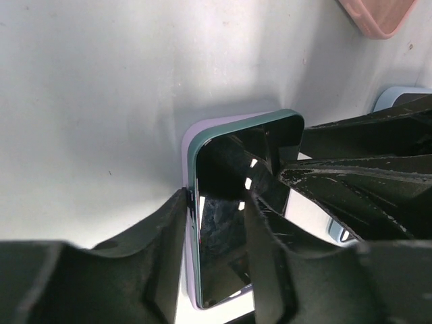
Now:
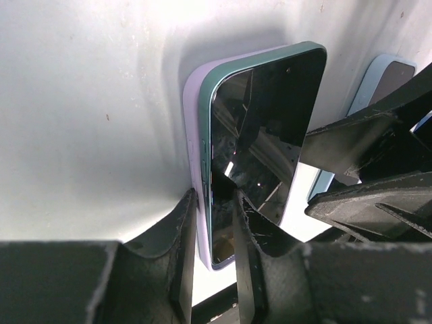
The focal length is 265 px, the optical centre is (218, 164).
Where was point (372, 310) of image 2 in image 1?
on the gripper
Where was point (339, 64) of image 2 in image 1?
[337, 103]
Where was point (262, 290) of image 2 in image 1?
on the gripper
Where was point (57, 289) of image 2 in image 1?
on the gripper
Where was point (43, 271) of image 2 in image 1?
on the gripper
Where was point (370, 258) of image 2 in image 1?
on the gripper
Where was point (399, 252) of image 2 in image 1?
on the gripper
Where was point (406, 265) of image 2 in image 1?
on the gripper
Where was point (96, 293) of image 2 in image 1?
on the gripper
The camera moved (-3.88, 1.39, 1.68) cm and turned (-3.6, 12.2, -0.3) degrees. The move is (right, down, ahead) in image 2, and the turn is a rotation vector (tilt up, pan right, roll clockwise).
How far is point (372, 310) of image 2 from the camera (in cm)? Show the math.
Same point in image 1: it moves with the camera, so can't triangulate
Depth by eye: about 2.9 cm
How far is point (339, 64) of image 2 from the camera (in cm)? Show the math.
Same point in image 1: (337, 103)
Lens distortion: small
With the camera's turn undone = (337, 103) rotated by (3.6, -12.2, 0.3) degrees = (276, 90)
Shift in x = 276 - 339 = -63 px
Pixels from centre = 276 - 218 = 58 px
Depth = (focal length * move right - pixels from centre * move ahead) / shift = (265 * (-3.88) - 58 * 1.68) / (-63) = (-1028.2 - 97.44) / (-63) = -1125.64 / (-63) = 17.9 cm
